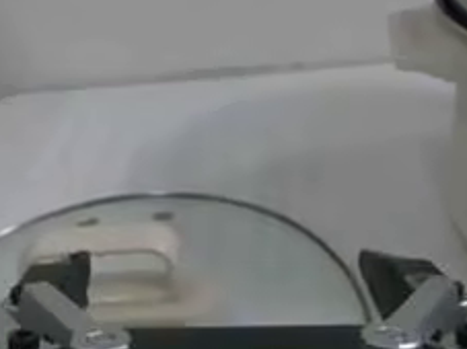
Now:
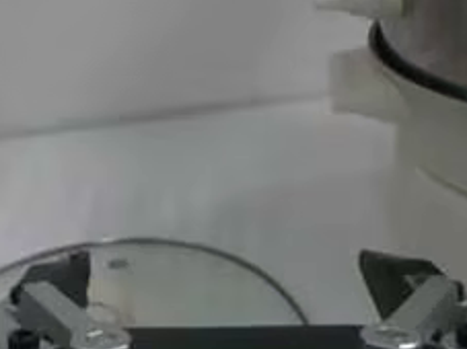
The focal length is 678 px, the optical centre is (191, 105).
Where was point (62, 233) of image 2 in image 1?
[104, 184]
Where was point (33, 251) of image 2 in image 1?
[74, 202]
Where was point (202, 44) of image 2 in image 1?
[248, 2]
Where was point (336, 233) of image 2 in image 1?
[389, 194]
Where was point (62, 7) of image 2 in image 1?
out of view
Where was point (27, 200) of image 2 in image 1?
[68, 150]
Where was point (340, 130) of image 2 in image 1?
[387, 95]
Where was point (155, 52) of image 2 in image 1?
[200, 9]
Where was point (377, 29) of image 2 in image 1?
out of view
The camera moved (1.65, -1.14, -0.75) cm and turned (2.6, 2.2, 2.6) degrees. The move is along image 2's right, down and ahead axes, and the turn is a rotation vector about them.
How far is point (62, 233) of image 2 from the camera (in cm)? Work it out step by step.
Same point in image 1: (104, 184)
Lens distortion: small
Without the rotation = (104, 184) rotated by (-2.6, -2.2, -2.6) degrees = (81, 220)
Shift in x = 81 − 62 = 19 px
Pixels from centre = 81 − 191 = -110 px
Depth = (focal length × move right − pixels from centre × move ahead) / shift = (678 × 1.65 − (-110) × (-0.75)) / 19 = (1118.7 − 82.5) / 19 = 1036.2 / 19 = 54.5 cm
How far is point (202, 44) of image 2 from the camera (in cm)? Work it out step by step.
Same point in image 1: (248, 2)
Lens distortion: small
Without the rotation = (248, 2) rotated by (-2.6, -2.2, -2.6) degrees = (218, 32)
Shift in x = 218 − 202 = 16 px
Pixels from centre = 218 − 191 = 27 px
Depth = (focal length × move right − pixels from centre × move ahead) / shift = (678 × 1.65 − 27 × (-0.75)) / 16 = (1118.7 − (-20.25)) / 16 = 1138.95 / 16 = 71.2 cm
